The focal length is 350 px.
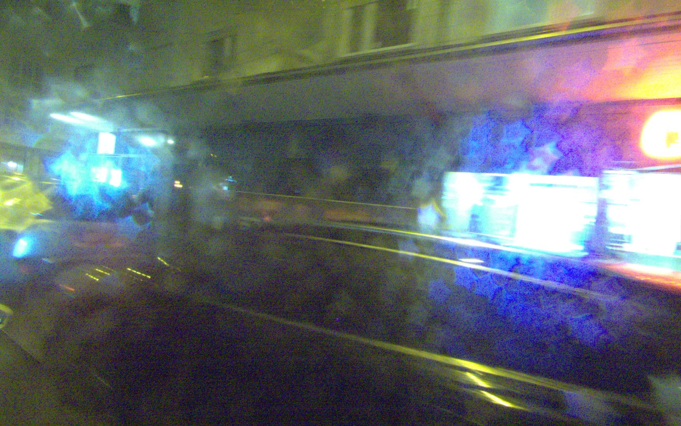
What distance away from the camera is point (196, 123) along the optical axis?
10.4 meters

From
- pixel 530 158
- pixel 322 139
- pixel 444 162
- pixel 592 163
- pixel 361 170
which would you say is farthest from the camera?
pixel 322 139

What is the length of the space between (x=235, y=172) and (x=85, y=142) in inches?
324

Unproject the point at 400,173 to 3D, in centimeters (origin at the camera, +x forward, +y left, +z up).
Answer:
(717, -119, 96)

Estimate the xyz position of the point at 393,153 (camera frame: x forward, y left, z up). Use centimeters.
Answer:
(720, -106, 136)

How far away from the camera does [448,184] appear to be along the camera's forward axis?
6.57 metres

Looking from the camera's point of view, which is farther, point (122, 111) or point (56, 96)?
point (56, 96)

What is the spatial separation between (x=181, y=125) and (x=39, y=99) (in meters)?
21.5

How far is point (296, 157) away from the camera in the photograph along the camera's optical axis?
8.59 metres

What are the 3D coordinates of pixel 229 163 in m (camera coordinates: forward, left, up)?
(11.04, 3.56, 1.80)

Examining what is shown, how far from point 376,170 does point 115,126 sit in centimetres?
1033

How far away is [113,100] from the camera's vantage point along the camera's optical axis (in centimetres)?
947

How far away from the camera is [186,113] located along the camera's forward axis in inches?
375

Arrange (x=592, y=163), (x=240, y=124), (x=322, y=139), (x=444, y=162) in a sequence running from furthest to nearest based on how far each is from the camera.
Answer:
(x=240, y=124)
(x=322, y=139)
(x=444, y=162)
(x=592, y=163)

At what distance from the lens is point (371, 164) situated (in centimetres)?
746

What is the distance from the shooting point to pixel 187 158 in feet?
35.7

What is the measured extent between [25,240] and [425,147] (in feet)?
20.0

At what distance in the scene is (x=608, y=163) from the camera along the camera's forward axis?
540 cm

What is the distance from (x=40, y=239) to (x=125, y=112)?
307 inches

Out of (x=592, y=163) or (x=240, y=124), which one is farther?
(x=240, y=124)

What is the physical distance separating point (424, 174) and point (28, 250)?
596 centimetres

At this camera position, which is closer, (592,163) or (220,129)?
(592,163)

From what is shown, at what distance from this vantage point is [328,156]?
26.4ft
